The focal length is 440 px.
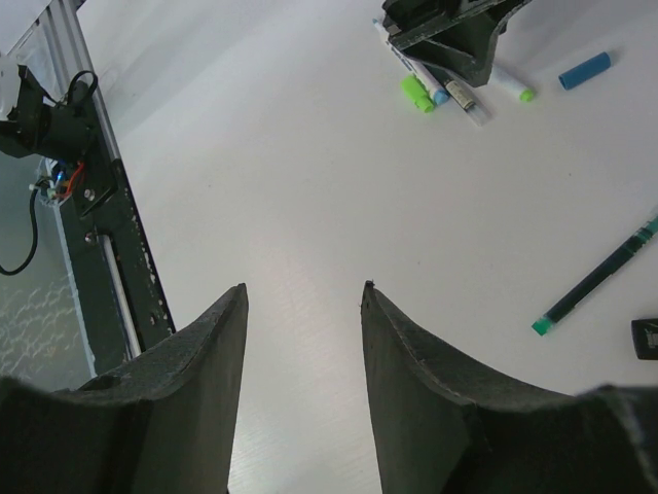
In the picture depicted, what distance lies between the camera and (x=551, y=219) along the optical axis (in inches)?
12.40

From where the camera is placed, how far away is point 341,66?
41.8 cm

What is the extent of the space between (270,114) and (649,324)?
1.163 feet

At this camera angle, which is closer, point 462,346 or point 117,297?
point 462,346

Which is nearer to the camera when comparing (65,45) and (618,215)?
(618,215)

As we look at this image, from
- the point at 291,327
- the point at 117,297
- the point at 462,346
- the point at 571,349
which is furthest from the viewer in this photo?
the point at 117,297

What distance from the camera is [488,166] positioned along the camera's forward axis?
0.34 m

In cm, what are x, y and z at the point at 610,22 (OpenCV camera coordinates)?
(20.0, -16.0, 32.1)

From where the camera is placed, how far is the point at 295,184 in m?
0.42

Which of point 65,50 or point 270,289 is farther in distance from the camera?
point 65,50

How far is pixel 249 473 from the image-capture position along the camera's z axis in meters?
0.38

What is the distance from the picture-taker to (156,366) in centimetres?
8.2

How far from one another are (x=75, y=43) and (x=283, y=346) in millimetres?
571

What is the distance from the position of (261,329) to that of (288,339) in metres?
0.03

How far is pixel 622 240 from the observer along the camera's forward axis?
0.29 m

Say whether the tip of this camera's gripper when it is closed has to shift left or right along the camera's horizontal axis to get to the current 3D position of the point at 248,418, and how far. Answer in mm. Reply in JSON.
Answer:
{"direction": "left", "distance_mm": 64}

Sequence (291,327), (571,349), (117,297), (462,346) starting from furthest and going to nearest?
(117,297) → (291,327) → (462,346) → (571,349)

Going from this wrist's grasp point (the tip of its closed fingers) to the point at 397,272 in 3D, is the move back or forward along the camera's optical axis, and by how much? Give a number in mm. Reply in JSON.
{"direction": "forward", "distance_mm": 208}

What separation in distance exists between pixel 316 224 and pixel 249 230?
74mm

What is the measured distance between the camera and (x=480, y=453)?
0.178 ft

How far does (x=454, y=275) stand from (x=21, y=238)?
0.60 metres

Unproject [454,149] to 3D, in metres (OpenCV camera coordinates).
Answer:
(0.099, -0.077, 0.355)

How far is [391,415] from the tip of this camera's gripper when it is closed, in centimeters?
6.0

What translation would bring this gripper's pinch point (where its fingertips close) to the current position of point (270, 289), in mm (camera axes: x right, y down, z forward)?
(-46, 22, 259)

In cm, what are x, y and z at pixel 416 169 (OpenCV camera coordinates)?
(7.1, -6.3, 36.6)

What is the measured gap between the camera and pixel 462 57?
303 millimetres

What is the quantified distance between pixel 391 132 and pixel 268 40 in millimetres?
187
